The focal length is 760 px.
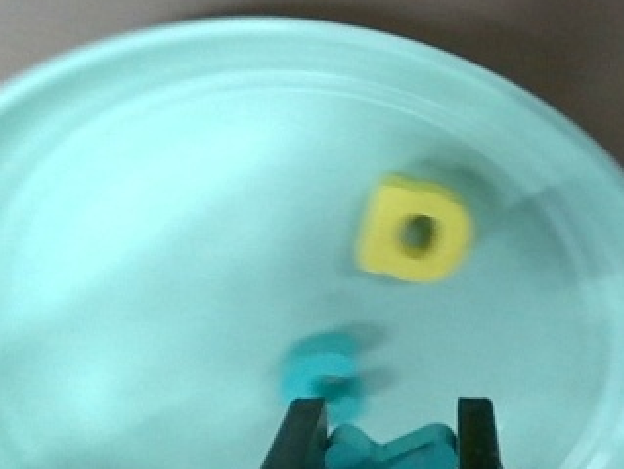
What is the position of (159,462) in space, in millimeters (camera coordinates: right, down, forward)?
(-40, 62, 224)

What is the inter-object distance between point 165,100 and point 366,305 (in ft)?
0.23

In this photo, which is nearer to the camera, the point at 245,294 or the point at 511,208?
the point at 511,208

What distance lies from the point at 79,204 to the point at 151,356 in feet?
0.15

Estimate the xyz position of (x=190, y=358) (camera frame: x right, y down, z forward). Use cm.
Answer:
(-3.0, 3.1, 20.7)

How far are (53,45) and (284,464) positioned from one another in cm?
10.5

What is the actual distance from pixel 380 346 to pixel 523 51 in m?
0.08

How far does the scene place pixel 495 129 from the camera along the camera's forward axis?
0.528ft

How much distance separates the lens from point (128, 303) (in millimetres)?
201

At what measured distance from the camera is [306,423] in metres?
0.15

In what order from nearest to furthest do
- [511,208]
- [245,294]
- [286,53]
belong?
[286,53], [511,208], [245,294]

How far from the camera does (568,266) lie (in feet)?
0.59

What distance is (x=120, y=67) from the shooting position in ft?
0.52

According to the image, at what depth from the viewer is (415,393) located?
20.7 cm

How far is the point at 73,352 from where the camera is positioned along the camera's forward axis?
20.9 centimetres

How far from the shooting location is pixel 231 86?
167 mm

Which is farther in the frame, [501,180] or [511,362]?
[511,362]

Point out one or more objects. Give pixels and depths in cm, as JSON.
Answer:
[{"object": "green plate", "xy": [96, 245], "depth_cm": 19.4}]
